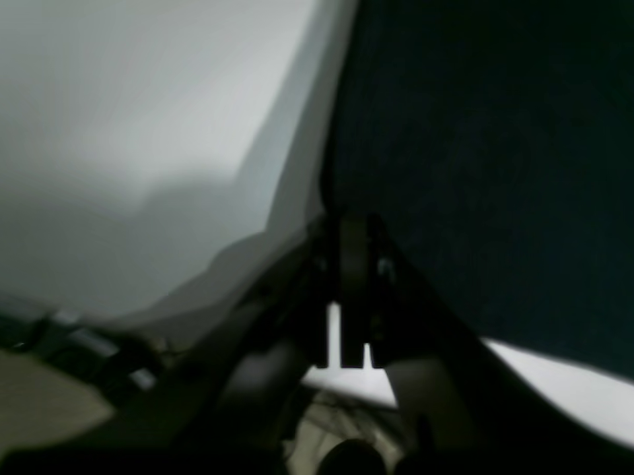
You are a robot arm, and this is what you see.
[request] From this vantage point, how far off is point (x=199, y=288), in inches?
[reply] Approx. 4.4 in
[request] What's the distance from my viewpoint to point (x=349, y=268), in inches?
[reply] Approx. 3.8 in
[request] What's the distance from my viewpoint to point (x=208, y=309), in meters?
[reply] Approx. 0.111 m
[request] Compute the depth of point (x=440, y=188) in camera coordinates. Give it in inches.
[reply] Approx. 5.1 in
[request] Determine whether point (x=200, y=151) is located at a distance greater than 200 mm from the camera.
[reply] No
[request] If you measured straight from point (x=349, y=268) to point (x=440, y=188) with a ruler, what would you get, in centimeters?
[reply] Approx. 5.5 cm
